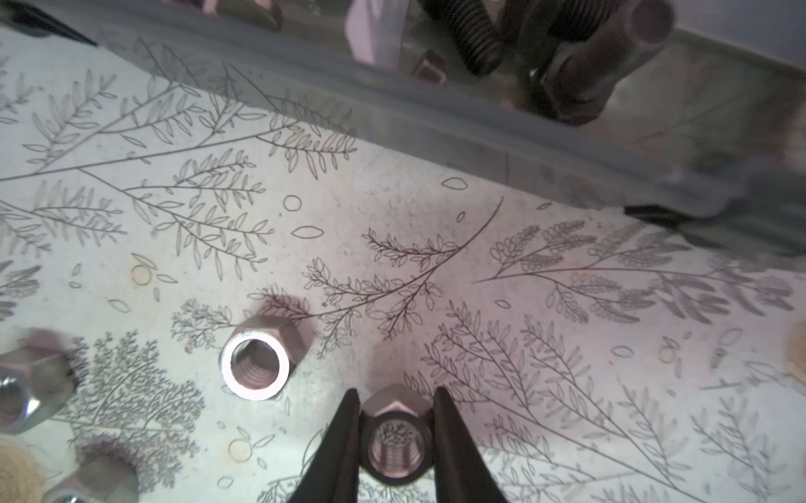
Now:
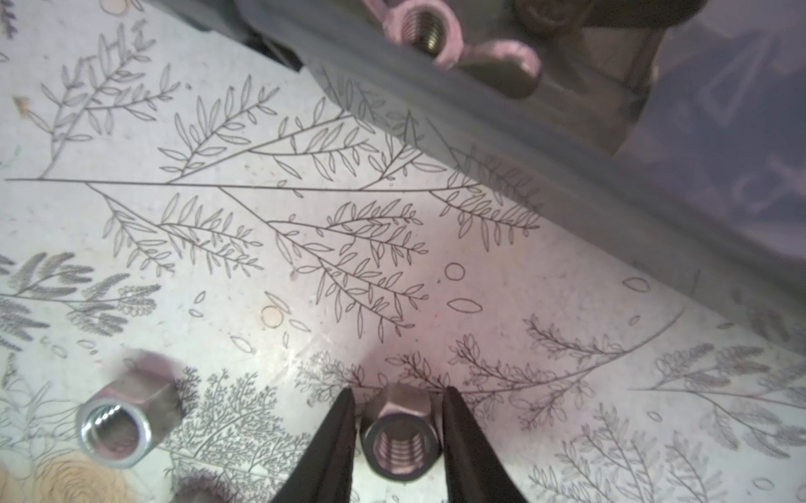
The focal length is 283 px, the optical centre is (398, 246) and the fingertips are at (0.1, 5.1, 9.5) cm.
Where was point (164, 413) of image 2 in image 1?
[50, 379]
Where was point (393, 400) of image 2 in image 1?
[251, 330]
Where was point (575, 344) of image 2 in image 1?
[413, 249]
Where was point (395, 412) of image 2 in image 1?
[250, 340]
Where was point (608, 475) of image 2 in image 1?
[475, 370]
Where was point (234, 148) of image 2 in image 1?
[86, 132]
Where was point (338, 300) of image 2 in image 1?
[195, 249]
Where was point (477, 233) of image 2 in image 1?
[305, 165]
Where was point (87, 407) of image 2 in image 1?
out of view
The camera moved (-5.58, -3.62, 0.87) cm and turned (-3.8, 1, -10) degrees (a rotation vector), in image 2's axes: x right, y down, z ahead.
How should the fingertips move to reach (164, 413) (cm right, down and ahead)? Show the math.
In image 1: (50, 379)
Lens distortion: small
Without the rotation = (50, 379) rotated by (3.8, -1, 10) degrees = (29, 297)
Disparity in x = 29 - 164 = -135 px
Pixels from centre = 29 - 398 = -369 px
Depth = (focal length * move right - pixels from centre * move ahead) / disparity = (283 * (-5.58) - (-369) * 0.87) / (-135) = (-1579.14 - (-321.03)) / (-135) = -1258.11 / (-135) = 9.3 cm
Right of the camera ≈ -7.7 cm
Down from the camera ≈ 5.2 cm
From the fingertips = (right, down, depth) - fingertips = (-7.7, 5.2, 9.3) - (0.1, 5.1, 9.5) = (-7.8, 0.1, -0.2) cm
Between the fingers? no
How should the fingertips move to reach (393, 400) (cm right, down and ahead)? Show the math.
In image 1: (251, 330)
Lens distortion: small
Without the rotation = (251, 330) rotated by (3.8, -1, 10) degrees = (236, 284)
Disparity in x = 236 - 393 = -157 px
Pixels from centre = 236 - 398 = -162 px
Depth = (focal length * move right - pixels from centre * move ahead) / disparity = (283 * (-5.58) - (-162) * 0.87) / (-157) = (-1579.14 - (-140.94)) / (-157) = -1438.2 / (-157) = 9.2 cm
Right of the camera ≈ -0.2 cm
Down from the camera ≈ 4.7 cm
From the fingertips = (right, down, depth) - fingertips = (-0.2, 4.7, 9.2) - (0.1, 5.1, 9.5) = (-0.3, -0.4, -0.3) cm
Between the fingers? yes
